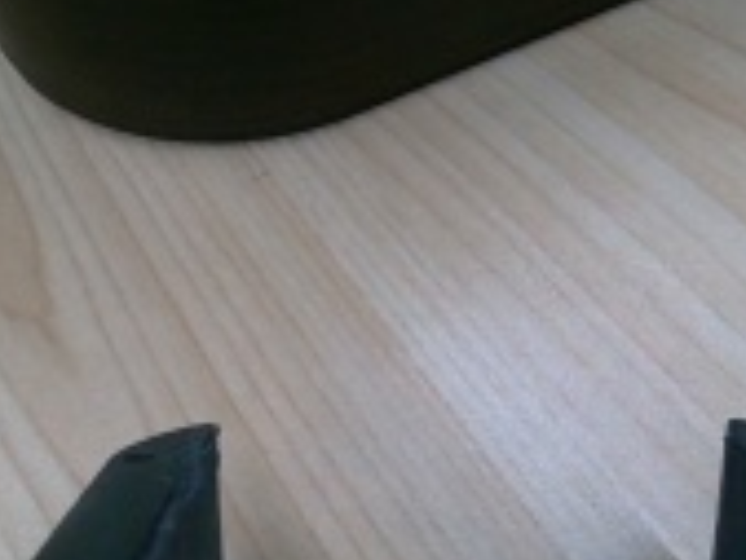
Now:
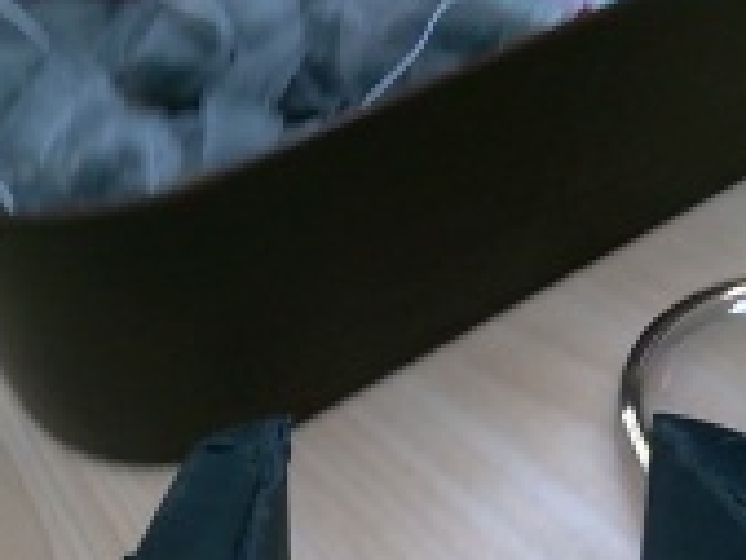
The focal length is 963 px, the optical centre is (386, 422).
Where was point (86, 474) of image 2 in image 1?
[85, 142]
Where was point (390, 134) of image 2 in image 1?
out of view
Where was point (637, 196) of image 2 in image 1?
out of view
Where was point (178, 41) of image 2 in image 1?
out of view
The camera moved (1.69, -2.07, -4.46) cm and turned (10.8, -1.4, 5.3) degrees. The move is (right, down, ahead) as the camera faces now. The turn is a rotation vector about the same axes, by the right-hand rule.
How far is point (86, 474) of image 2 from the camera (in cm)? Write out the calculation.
Match in image 1: (85, 142)
Lens distortion: small
Corrected for the turn = (85, 142) rotated by (-10.8, 1.4, -5.3) degrees = (105, 358)
Shift in y = 358 - 474 = -116 px
Pixels from centre = 358 - 422 = -64 px
Depth = (focal length × move down - pixels from centre × move ahead) / shift = (963 × (-2.07) - (-64) × (-4.46)) / (-116) = (-1993.41 - 285.44) / (-116) = -2278.85 / (-116) = 19.6 cm
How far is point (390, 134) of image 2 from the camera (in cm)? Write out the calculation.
Match in image 1: out of view, so can't triangulate
Depth ≈ 17.0 cm
